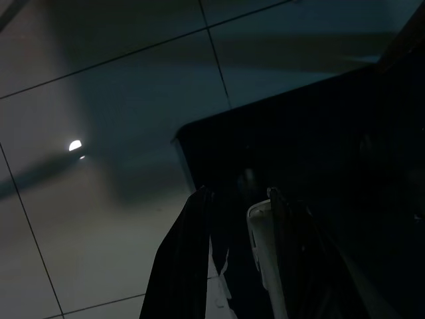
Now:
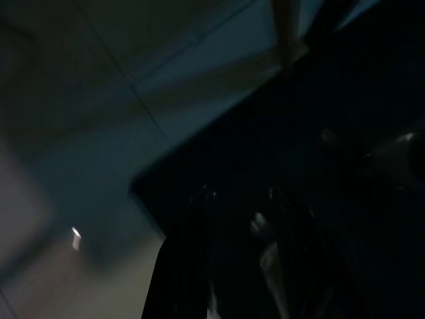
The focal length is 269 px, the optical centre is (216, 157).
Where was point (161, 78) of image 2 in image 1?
[243, 27]
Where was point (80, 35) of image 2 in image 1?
out of view
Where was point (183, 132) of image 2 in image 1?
[249, 95]
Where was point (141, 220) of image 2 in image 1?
[177, 171]
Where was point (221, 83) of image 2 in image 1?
[306, 55]
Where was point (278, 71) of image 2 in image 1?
[371, 62]
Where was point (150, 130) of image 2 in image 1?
[214, 81]
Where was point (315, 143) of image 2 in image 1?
[378, 150]
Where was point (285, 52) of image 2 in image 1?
[404, 47]
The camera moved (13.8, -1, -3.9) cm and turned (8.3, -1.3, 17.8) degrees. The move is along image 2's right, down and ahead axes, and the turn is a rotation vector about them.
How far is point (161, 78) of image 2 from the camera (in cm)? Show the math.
Same point in image 1: (243, 27)
Lens distortion: small
With the camera's turn undone = (243, 27) rotated by (-8.3, 1.3, -17.8) degrees = (214, 69)
Parallax in x = 214 - 161 = 53 px
Pixels from centre = 214 - 216 = -2 px
Depth = (focal length · move right - pixels from centre · move ahead) / parallax = (269 · 13.8 - (-2) · (-3.9)) / 53 = (3712.2 - 7.8) / 53 = 3704.4 / 53 = 69.9 cm
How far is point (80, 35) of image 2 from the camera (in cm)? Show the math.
Same point in image 1: out of view, so can't triangulate
Depth by eye ≈ 75.5 cm
